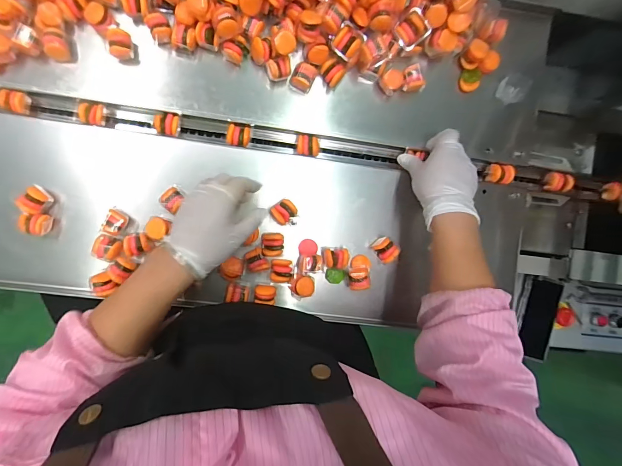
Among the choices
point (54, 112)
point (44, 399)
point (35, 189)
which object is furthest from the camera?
point (54, 112)

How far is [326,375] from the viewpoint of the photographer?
0.278 metres

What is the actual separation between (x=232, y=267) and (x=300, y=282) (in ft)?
0.316

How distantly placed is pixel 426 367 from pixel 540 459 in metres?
0.149

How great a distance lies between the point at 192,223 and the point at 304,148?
0.215 meters

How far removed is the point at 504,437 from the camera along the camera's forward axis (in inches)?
11.58

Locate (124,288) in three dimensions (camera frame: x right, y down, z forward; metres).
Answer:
(-0.194, 0.058, 0.349)

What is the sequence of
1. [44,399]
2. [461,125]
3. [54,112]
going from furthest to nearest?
1. [461,125]
2. [54,112]
3. [44,399]

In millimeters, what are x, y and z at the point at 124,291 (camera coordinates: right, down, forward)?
(-193, 60, 348)

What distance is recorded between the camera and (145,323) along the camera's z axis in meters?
0.343

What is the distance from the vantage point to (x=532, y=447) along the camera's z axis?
0.963 ft

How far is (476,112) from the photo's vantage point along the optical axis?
1.912ft

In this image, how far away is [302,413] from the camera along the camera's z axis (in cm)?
24.8

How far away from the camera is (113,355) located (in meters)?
0.326

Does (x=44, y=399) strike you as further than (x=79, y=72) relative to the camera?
No

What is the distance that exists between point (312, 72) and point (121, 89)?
272mm

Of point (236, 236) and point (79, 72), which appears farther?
point (79, 72)

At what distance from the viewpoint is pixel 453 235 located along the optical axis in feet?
1.453

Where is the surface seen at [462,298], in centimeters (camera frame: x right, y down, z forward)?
(16.5, 7.2, 40.4)

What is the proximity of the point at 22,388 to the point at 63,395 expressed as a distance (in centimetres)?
4.1

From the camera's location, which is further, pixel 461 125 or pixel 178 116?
pixel 461 125

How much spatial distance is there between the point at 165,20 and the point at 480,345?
21.68 inches

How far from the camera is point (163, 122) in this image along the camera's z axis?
0.475 meters
